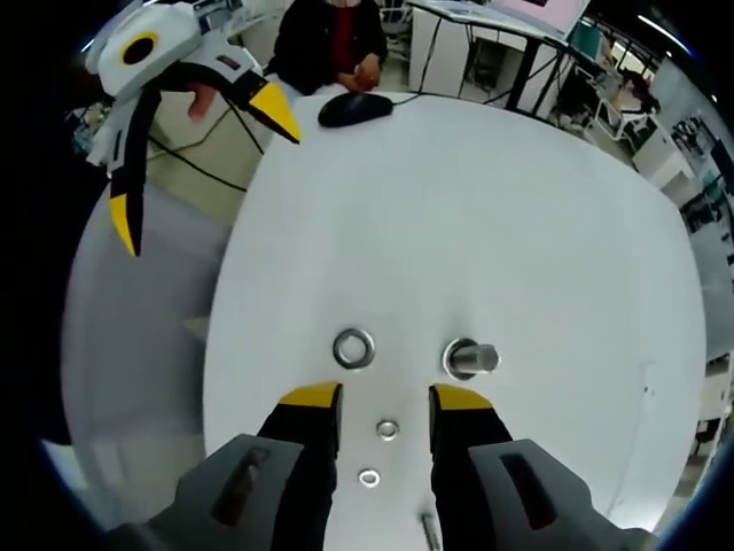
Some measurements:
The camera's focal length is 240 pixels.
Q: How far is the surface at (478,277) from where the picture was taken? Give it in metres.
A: ~0.216m
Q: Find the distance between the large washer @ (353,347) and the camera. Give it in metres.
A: ~0.201m
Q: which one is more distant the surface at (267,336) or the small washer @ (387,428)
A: The surface at (267,336)
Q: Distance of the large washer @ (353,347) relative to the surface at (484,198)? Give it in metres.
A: ~0.211m
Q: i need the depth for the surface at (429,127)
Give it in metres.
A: ~0.286m
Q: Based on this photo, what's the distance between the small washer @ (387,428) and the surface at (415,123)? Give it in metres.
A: ~0.367m
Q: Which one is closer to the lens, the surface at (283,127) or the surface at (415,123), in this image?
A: The surface at (283,127)
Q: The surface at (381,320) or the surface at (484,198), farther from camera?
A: The surface at (484,198)
